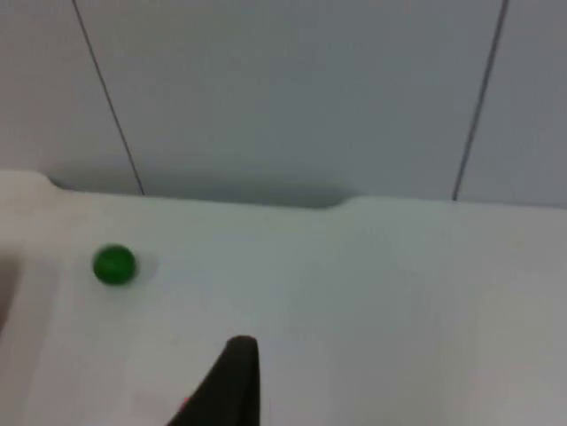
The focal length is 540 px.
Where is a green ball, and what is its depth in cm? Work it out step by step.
Position in the image: (115, 261)
Endpoints: (93, 264), (135, 264)
Size in the image = 135 - 93 = 42 px
Physical size ≈ 4.4 cm
Depth = focal length · physical size / size in the image = 540 · 4.4 / 42 = 56.6 cm
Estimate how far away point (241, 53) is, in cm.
54.7
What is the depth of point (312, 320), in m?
0.56
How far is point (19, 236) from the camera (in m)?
0.67
